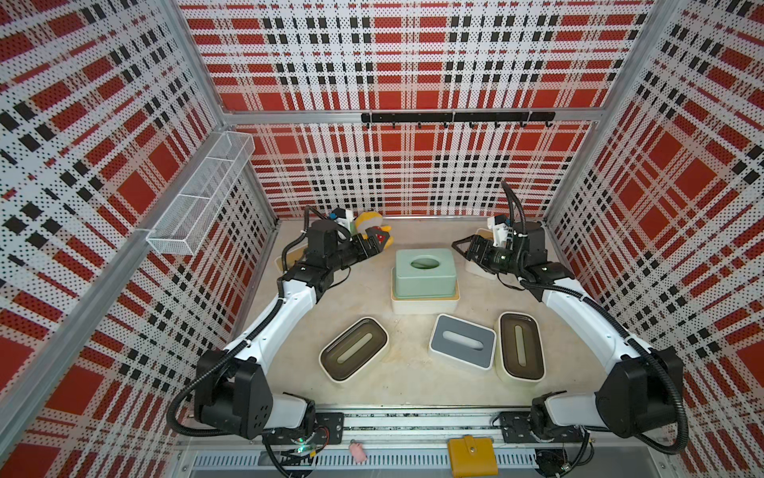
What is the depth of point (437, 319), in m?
0.881
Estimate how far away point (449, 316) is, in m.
0.889
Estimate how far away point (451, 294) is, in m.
0.894
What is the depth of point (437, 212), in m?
1.281
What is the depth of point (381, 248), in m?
0.716
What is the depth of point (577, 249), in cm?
108.9
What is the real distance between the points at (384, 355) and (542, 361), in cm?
43.8
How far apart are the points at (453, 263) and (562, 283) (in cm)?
33.3
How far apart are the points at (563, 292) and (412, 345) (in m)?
0.493
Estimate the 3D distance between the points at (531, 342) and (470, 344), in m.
0.175
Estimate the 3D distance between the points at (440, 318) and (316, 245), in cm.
46.5
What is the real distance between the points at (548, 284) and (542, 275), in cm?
2.4
